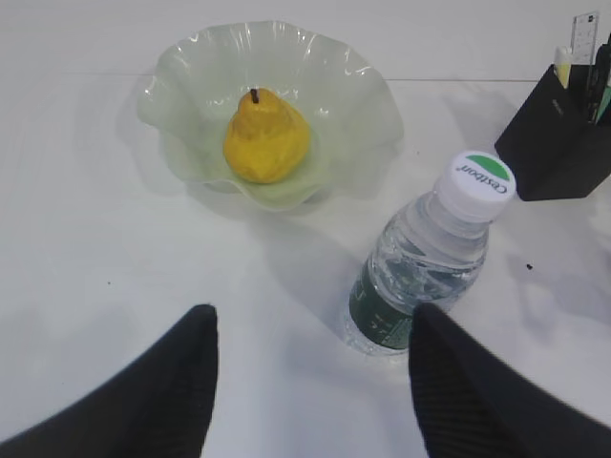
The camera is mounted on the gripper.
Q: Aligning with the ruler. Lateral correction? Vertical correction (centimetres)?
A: right 22.6 centimetres / up 8.2 centimetres
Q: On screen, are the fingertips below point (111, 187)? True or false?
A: true
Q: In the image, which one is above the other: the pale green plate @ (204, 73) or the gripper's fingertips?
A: the pale green plate @ (204, 73)
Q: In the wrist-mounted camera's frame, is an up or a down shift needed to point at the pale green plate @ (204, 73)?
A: up
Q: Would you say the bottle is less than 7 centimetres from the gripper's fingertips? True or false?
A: false
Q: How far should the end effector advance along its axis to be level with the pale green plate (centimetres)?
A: around 35.1 centimetres
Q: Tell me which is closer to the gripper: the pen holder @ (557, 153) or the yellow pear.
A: the yellow pear
